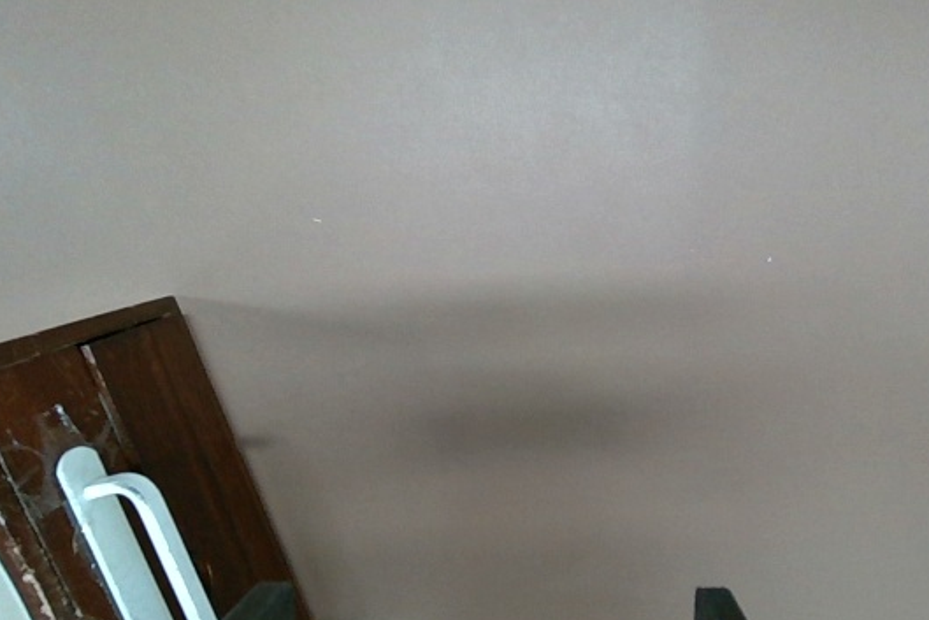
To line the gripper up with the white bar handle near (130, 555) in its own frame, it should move 218 mm left and 102 mm down.
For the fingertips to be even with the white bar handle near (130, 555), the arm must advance 207 mm.
